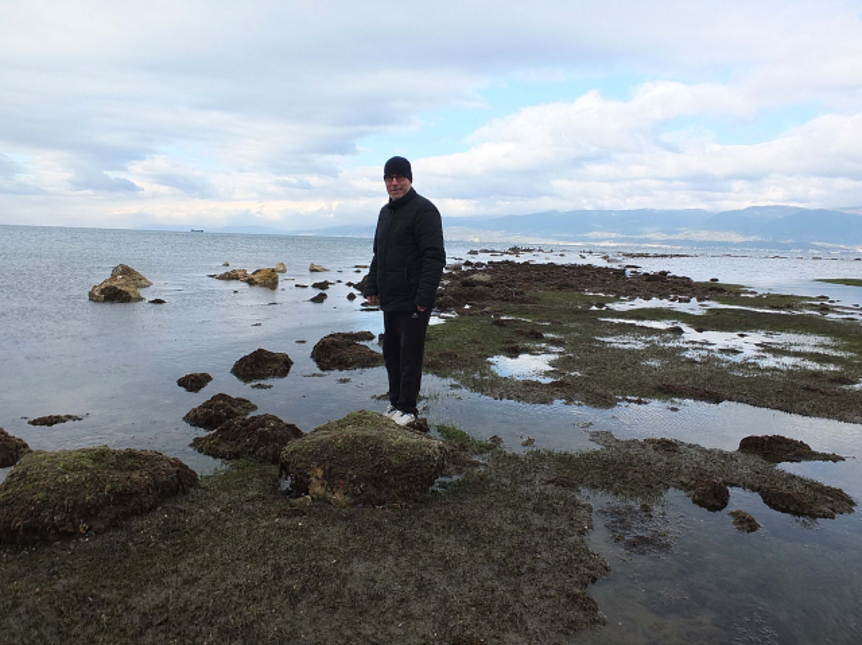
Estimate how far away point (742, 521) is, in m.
4.689
